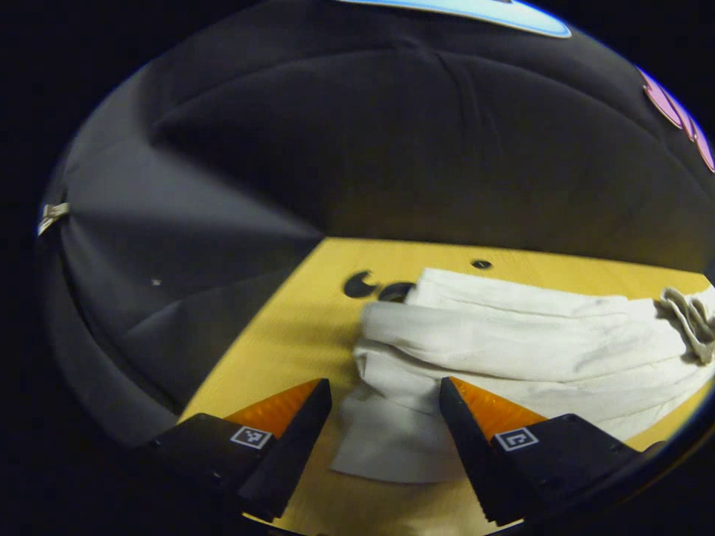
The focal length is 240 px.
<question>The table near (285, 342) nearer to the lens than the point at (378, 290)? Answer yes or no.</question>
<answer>yes</answer>
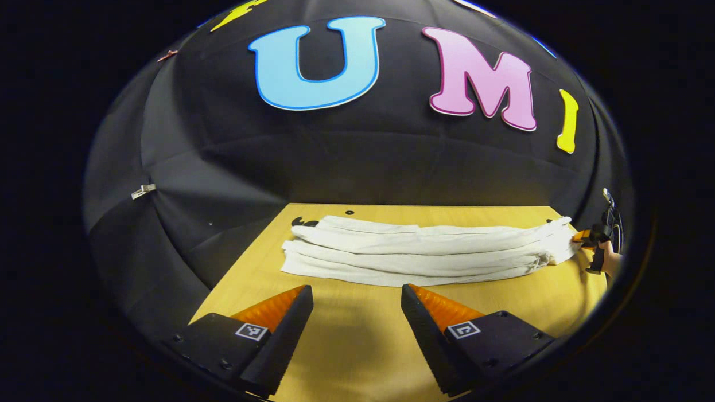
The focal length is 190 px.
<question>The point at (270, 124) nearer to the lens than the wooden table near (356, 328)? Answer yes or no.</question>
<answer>no</answer>
